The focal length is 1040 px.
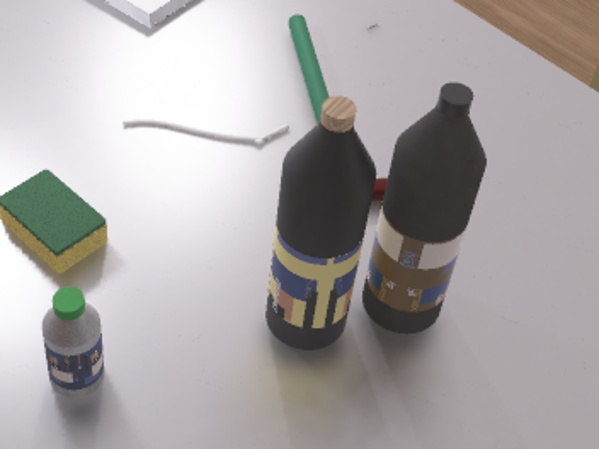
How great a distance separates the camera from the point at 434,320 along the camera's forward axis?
1151 mm

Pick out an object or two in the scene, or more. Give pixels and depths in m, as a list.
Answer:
- bottle (319, 230): 0.969 m
- sponge (53, 220): 1.149 m

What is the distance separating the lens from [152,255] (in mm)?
1179

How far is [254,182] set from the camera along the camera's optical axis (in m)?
1.27

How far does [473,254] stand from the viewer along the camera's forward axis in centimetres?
122.5

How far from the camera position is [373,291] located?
112.2 cm

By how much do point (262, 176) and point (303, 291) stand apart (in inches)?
10.69

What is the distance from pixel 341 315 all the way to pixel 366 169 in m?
0.20

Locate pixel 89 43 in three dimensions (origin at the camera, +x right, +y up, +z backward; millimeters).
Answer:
(-289, 249, -1411)

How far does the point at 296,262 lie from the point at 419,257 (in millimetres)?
125

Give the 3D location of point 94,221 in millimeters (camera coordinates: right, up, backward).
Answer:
(-228, 3, -1153)

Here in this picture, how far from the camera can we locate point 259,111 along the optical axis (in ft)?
4.43

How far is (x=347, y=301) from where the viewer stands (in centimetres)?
108.7

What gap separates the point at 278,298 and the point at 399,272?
0.13m

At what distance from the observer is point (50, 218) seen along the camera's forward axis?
1.15 metres
